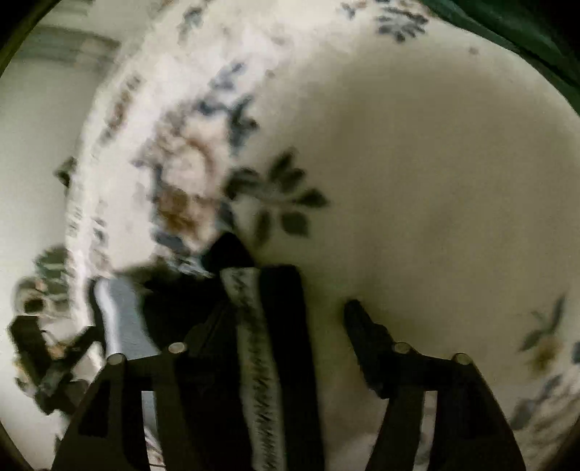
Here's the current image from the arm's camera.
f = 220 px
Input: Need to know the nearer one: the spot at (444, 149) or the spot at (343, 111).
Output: the spot at (444, 149)
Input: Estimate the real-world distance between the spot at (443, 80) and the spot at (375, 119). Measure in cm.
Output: approx. 5.2 centimetres
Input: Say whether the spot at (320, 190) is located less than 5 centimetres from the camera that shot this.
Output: no
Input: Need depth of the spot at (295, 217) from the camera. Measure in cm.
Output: approx. 11.6 centimetres
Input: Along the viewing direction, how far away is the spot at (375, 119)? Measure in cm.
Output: approx. 9.9 centimetres
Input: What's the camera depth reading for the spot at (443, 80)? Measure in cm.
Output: approx. 8.0 centimetres
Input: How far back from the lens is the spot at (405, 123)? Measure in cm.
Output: approx. 9.3 centimetres
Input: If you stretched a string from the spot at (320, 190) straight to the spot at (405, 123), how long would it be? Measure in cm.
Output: approx. 5.8 centimetres
